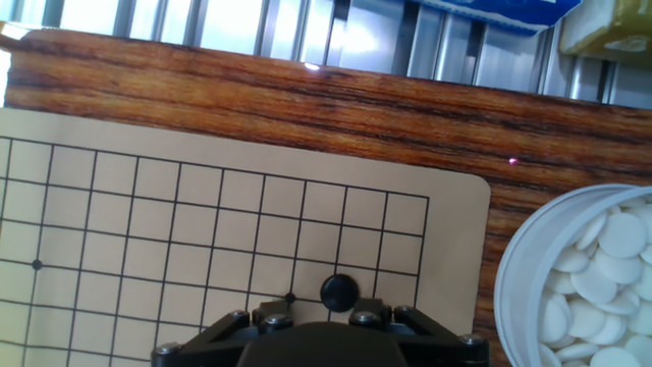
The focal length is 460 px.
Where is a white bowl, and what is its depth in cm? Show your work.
Position in the image: (546, 232)
Edges: (501, 339), (601, 186)
Size in the image = √((601 - 501)² + (339 - 186)²) = 183 px
True size ≈ 9.8 cm
Distance = focal length · true size / size in the image = 460 · 9.8 / 183 = 24.6 cm
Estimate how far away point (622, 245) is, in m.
0.217
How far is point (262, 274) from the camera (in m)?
0.258
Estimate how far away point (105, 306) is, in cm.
25.6
